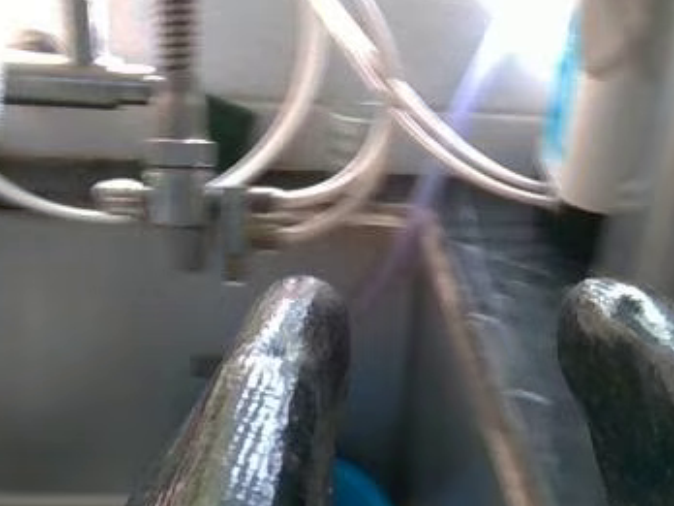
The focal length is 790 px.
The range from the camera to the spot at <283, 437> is 7cm.
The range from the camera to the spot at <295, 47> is 44cm.
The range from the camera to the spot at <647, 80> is 32cm.
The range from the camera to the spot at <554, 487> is 23cm.
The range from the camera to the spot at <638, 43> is 32cm.
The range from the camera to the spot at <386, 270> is 44cm.
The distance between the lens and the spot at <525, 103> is 44cm.
